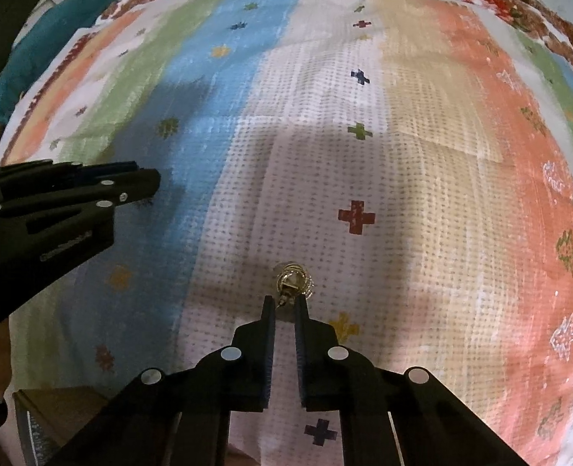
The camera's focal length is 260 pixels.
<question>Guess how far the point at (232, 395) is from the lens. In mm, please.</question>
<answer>62 mm.</answer>
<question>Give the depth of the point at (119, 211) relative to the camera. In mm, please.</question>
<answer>162 mm.</answer>
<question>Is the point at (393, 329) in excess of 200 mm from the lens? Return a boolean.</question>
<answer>False</answer>
